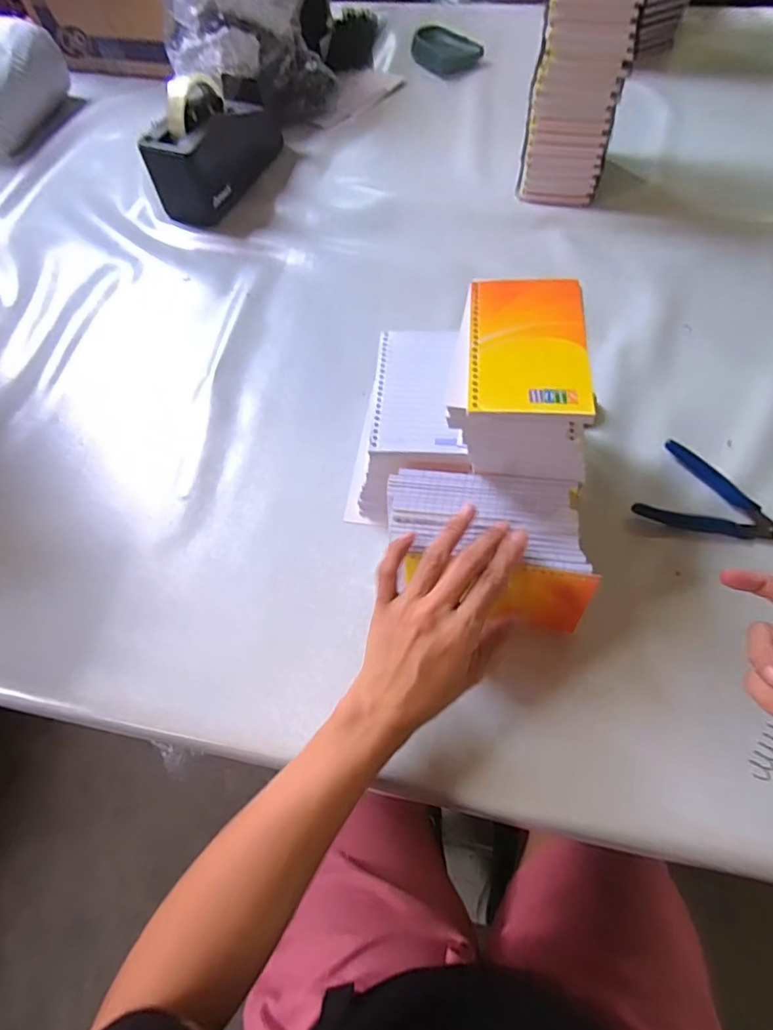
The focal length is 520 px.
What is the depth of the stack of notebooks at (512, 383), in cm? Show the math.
Edge pixels: (521, 279), (521, 476)
True size ≈ 14.7 cm
Size in the image = 476 - 279 = 197 px
Depth = focal length × true size / size in the image = 520 × 14.7 / 197 = 38.8 cm
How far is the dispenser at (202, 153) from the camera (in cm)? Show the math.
Edge pixels: (248, 105), (185, 226)
True size ≈ 17.4 cm
Size in the image = √((248 - 185)² + (226 - 105)²) = 136 px
Depth = focal length × true size / size in the image = 520 × 17.4 / 136 = 66.5 cm
